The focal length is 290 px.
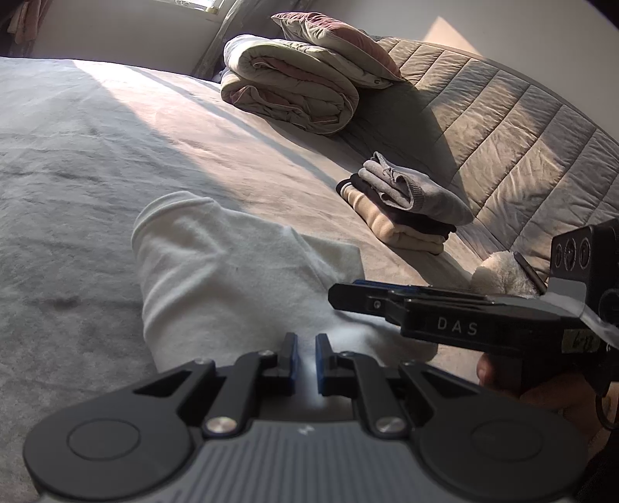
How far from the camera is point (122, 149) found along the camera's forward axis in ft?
0.993

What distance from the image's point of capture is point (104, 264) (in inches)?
6.85

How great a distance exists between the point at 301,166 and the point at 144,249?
1.517 ft

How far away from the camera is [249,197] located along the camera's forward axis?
1.176 ft

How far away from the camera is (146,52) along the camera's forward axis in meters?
1.460

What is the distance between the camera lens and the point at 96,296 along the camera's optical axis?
0.152 m

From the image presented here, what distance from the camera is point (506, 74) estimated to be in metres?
0.649

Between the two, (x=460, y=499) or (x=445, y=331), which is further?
(x=445, y=331)

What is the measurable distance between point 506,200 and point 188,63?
2.298 metres

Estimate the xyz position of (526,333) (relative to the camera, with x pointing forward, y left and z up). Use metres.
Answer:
(0.099, -0.098, -0.027)

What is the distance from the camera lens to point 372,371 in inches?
3.50

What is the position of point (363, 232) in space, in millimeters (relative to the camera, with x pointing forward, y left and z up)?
(445, -90, 63)

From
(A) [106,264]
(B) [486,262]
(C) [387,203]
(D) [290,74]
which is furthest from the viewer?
(D) [290,74]

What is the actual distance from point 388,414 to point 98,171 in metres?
0.343

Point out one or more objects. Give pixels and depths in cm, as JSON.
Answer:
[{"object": "quilted headboard", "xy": [503, 128], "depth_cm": 67.1}]

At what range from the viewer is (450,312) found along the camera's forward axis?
121 millimetres

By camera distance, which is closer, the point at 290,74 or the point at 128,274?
the point at 128,274
